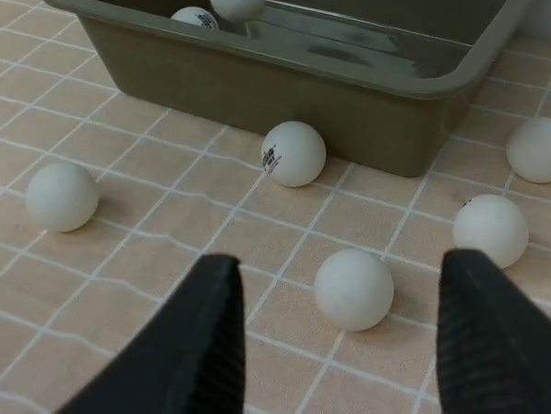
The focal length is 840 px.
Looking at the picture, what's the actual width of the ball located at (354,282)?
A) 8 cm
B) 4 cm
C) 17 cm
D) 35 cm
Answer: B) 4 cm
